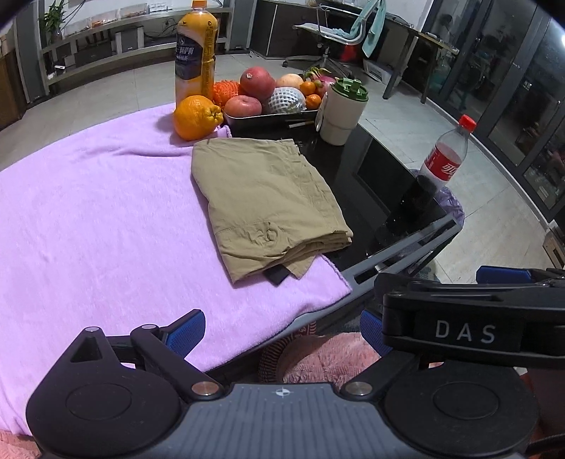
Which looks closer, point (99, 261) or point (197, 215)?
point (99, 261)

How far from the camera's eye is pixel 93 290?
0.939 feet

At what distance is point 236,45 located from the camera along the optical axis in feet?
6.268

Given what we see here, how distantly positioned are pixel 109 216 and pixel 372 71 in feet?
9.665

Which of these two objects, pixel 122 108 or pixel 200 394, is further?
pixel 122 108

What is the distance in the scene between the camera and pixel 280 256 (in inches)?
13.55

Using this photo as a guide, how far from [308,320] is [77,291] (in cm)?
32.7

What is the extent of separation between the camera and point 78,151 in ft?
1.396

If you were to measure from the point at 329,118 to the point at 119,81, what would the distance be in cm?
192.6

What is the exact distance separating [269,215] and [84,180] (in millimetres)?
373

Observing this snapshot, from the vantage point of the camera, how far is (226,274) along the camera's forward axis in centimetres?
34.1

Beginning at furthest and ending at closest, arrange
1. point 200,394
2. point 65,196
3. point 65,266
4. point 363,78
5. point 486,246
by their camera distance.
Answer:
point 363,78, point 486,246, point 65,196, point 65,266, point 200,394

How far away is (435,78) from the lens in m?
2.101

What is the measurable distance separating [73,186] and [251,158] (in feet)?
1.165

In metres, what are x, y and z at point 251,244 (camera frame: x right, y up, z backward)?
(-0.042, 0.006, -0.344)

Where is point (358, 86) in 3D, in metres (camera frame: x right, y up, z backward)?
(0.158, 0.346, -0.465)

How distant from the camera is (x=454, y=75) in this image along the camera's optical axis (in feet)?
6.232

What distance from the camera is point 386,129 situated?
5.228ft

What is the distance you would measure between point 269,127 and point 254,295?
16.21 inches

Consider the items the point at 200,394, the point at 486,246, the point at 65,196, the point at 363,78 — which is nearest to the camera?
the point at 200,394

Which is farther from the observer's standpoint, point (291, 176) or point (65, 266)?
point (291, 176)

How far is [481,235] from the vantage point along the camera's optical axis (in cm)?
118.3

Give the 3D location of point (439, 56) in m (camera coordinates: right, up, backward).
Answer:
(1.651, 2.046, -1.841)
